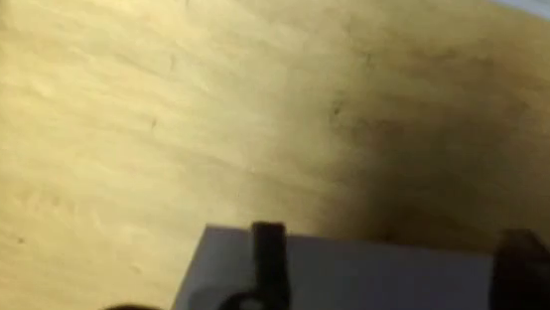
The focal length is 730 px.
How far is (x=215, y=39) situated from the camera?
1.745ft

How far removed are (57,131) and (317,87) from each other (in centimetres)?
20.9

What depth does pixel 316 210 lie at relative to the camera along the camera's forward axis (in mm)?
589

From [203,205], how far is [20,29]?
7.66 inches

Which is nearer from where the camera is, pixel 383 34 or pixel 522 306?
pixel 522 306

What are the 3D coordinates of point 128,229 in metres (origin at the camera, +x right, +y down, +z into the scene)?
(-0.125, 0.063, 0.614)

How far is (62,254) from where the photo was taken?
631 mm

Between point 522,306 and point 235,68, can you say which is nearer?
point 522,306

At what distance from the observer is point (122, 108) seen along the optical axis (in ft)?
1.845

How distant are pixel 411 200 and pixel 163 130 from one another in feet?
0.663

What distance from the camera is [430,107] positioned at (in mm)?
541

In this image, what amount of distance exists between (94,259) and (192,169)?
0.434 ft

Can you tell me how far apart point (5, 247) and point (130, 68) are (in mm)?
216

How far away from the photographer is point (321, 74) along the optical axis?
538mm

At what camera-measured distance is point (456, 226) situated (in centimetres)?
58.2

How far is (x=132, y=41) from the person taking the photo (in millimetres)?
536

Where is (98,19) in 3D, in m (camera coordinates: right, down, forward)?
(-0.128, -0.098, 0.532)

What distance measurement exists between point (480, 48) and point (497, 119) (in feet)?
0.186

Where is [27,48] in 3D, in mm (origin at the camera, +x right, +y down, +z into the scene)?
(-186, -79, 545)

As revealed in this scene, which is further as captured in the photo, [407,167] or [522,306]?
[407,167]

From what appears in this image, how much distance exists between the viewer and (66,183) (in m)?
0.598
